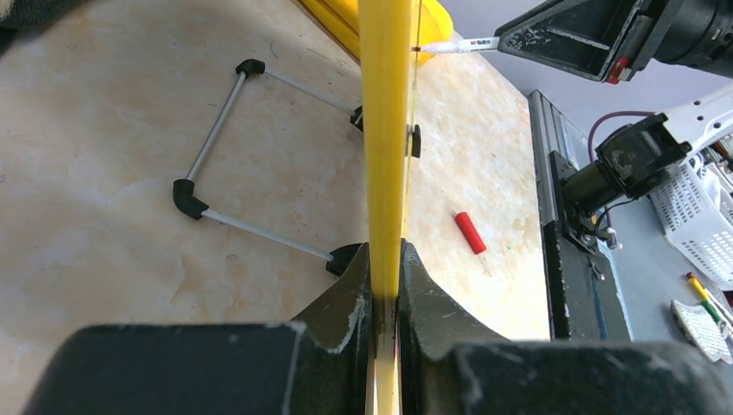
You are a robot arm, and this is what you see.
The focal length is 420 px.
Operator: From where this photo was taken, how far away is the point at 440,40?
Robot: 53.9 centimetres
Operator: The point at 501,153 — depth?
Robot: 55.7 centimetres
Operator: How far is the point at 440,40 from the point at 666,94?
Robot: 52.3 centimetres
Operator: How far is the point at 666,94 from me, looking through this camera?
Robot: 75.8 centimetres
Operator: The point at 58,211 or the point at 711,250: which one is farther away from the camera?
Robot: The point at 711,250
